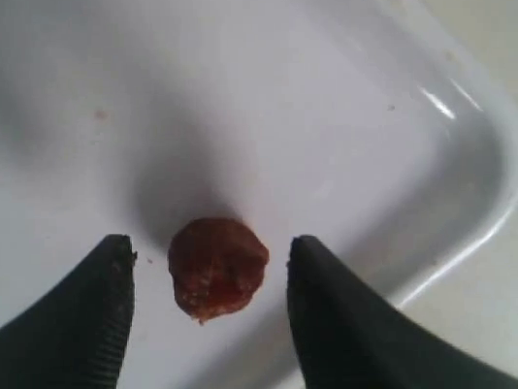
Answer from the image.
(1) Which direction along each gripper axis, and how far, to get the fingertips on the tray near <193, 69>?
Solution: Left: 0.4cm; up: 4.4cm; forward: 2.8cm.
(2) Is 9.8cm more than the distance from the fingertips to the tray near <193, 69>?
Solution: Yes.
